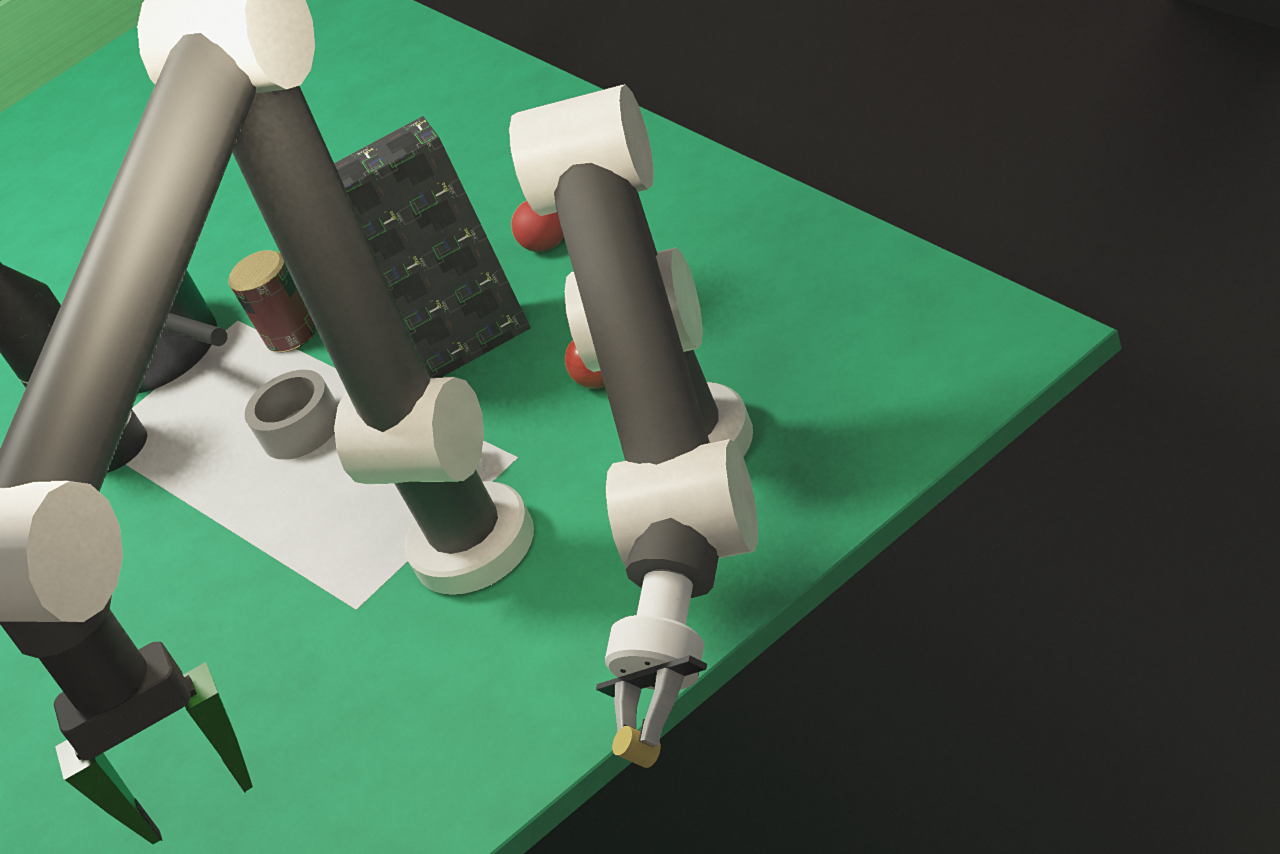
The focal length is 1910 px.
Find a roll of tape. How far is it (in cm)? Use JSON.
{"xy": [286, 402], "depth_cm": 226.9}
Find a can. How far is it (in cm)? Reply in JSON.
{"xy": [272, 301], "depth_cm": 232.4}
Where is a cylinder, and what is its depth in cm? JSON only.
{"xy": [634, 747], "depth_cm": 156.6}
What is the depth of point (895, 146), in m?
3.502
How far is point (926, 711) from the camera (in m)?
2.547
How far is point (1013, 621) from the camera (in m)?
2.610
